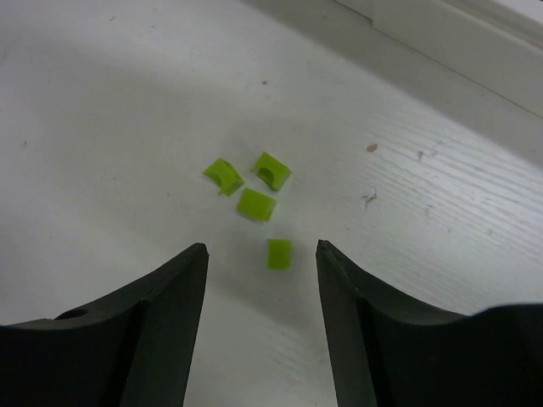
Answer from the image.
How far is point (178, 383) from me, looking through this camera?
10.4 centimeters.
Distance from camera: which is greater, point (451, 90) or point (127, 187)?
Point (127, 187).
please estimate depth for point (288, 86)
18.6 centimeters.
